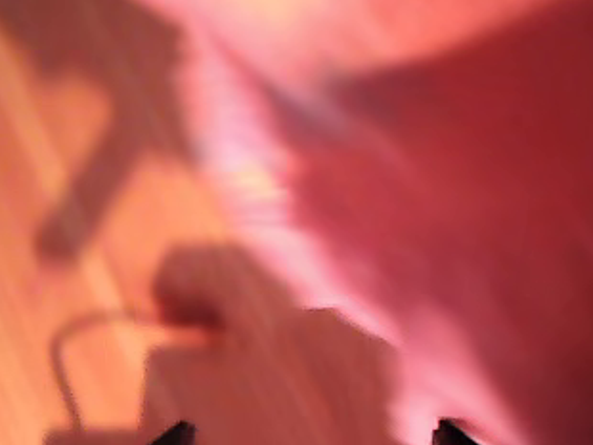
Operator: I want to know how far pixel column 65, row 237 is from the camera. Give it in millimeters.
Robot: 370 mm
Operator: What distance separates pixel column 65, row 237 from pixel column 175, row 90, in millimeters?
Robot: 82 mm
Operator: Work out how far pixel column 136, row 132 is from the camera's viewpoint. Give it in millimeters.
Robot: 387 mm
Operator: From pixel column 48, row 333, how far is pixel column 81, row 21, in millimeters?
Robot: 151 mm
